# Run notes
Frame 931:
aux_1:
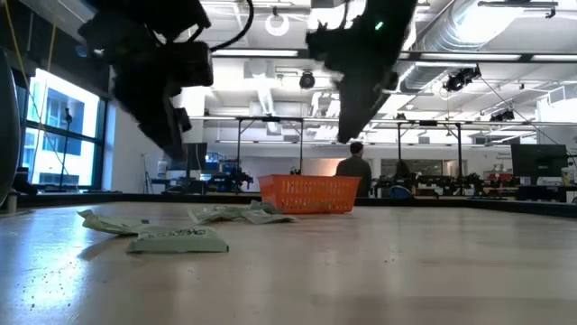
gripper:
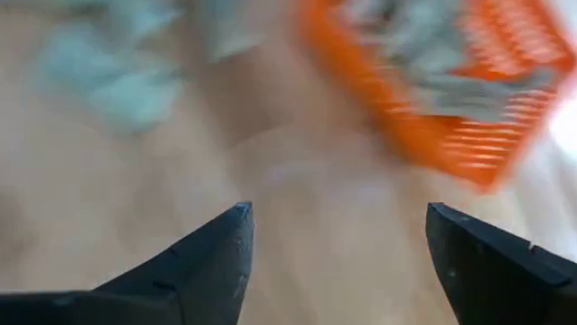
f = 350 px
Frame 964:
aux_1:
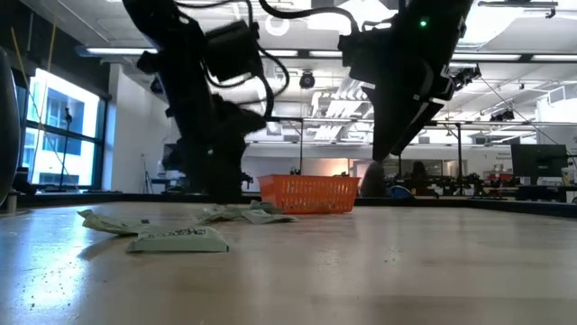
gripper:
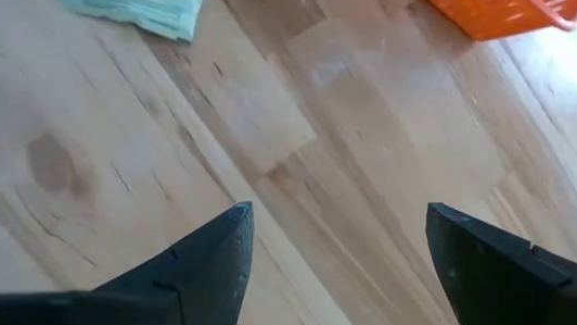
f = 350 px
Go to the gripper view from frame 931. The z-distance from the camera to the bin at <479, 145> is 21cm.
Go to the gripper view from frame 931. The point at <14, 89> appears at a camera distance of 18cm.
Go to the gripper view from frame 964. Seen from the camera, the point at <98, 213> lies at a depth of 17cm.
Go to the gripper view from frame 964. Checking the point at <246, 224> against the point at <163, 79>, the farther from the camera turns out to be the point at <163, 79>.
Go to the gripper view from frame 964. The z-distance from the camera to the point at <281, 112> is 18cm.
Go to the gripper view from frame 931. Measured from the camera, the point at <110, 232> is 19cm away.
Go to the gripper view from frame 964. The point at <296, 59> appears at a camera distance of 19cm.
